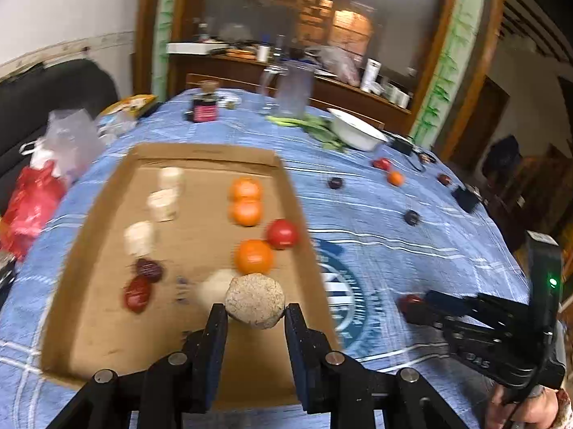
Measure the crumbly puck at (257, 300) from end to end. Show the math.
Real span ≈ 2.9 cm
Edge pixels: (228, 287), (283, 312)
Apparent span = sqrt((283 - 228)^2 + (312 - 287)^2) = 60 px
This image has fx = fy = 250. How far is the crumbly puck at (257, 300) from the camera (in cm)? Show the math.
Distance = focal length * real span / apparent span = 250 * 2.9 / 60 = 12.1 cm
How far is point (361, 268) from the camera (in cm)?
26.2
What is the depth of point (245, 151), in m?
0.323
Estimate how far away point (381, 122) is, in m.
0.942
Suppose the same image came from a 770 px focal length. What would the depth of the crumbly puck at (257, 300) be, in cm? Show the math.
Distance = focal length * real span / apparent span = 770 * 2.9 / 60 = 37.2 cm
